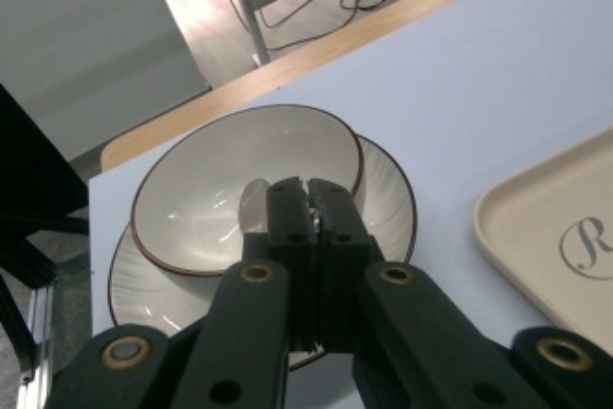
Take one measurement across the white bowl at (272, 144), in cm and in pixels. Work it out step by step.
Real size: about 11.6 cm
Edge pixels: (136, 242), (345, 126)
Apparent size = sqrt((345 - 136)^2 + (242 - 126)^2) = 239 px
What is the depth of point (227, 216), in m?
0.23
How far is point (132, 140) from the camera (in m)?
0.45
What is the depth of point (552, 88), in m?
0.28
